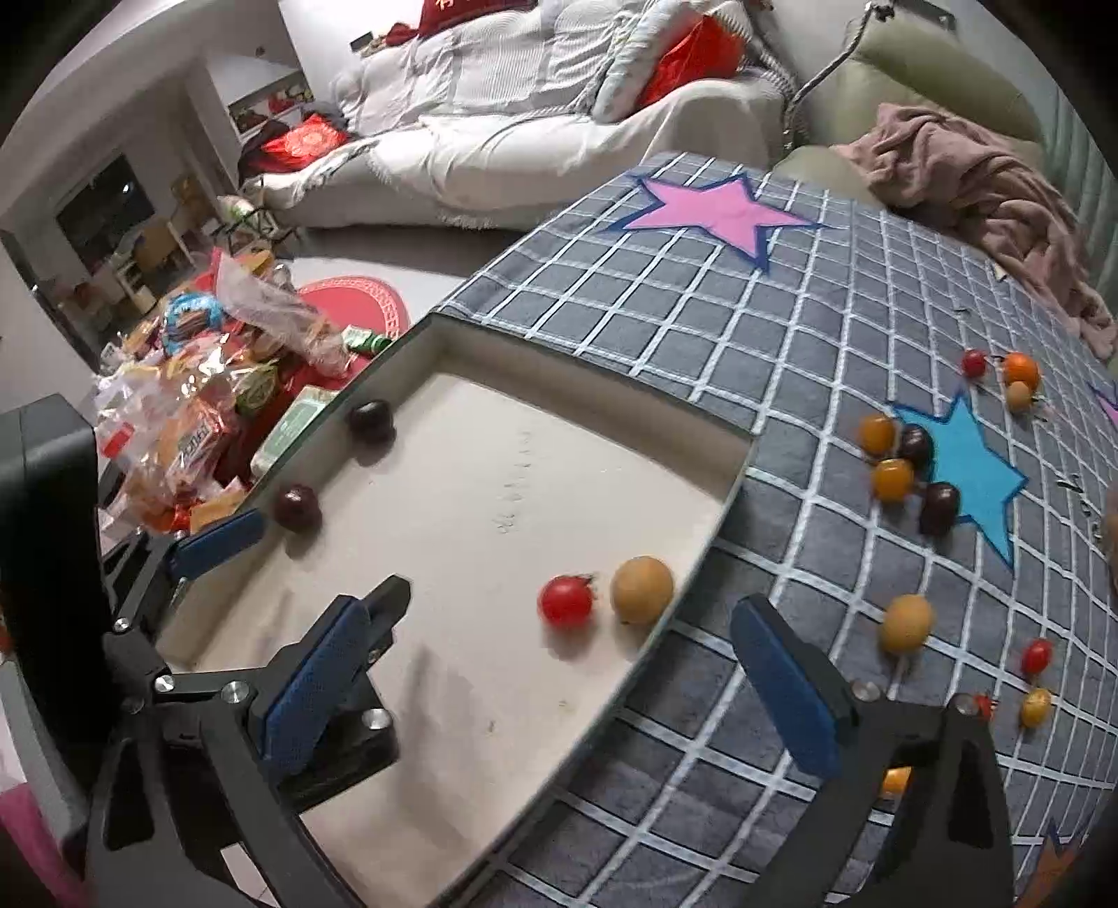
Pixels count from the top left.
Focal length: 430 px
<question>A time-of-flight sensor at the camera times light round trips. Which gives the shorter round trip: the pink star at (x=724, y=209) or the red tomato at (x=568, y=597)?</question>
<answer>The red tomato.</answer>
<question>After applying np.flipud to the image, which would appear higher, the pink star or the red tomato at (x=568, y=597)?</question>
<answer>The red tomato.</answer>
